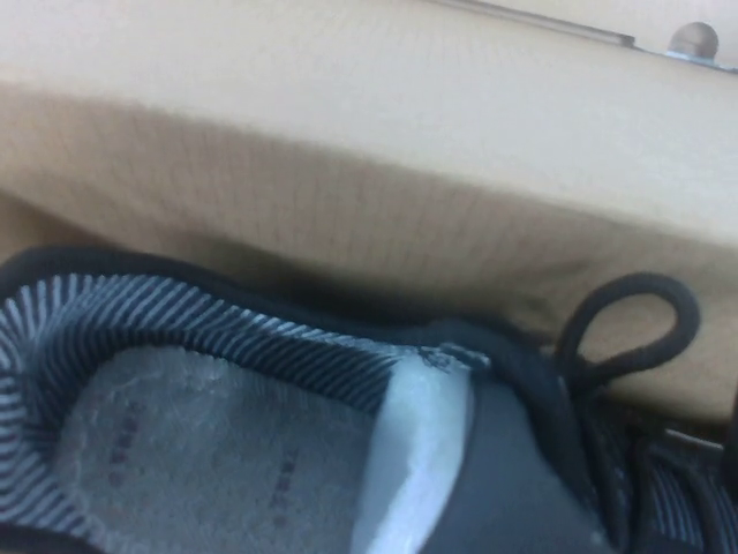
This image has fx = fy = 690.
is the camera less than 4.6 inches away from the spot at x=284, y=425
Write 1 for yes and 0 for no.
0

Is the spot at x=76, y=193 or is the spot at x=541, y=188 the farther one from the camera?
the spot at x=76, y=193

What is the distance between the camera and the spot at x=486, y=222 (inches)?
5.1 inches

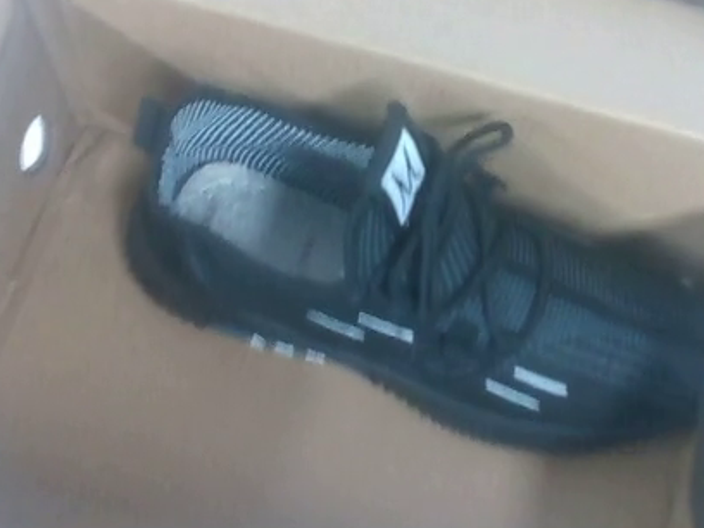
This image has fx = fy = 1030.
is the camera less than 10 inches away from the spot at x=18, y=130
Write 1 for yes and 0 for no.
0

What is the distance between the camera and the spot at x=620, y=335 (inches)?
16.2 inches

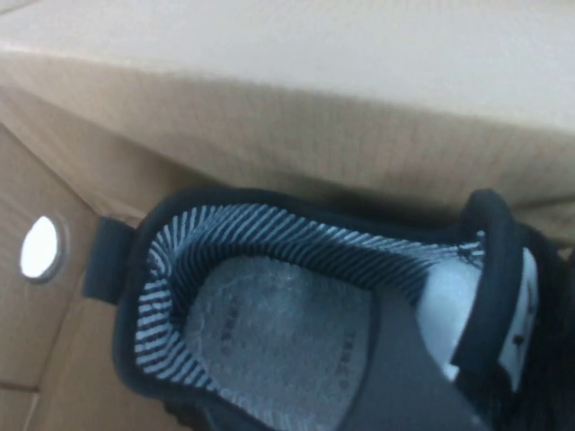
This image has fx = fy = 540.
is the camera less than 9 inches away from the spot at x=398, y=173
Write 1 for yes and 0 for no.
1

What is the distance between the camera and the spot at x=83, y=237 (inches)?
9.5 inches

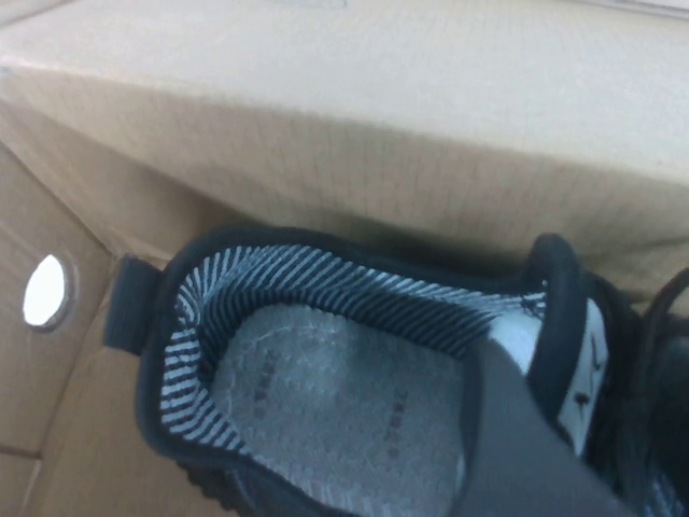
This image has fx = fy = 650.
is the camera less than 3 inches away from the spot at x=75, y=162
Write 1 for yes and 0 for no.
0

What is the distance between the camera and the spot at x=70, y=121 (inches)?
6.7 inches

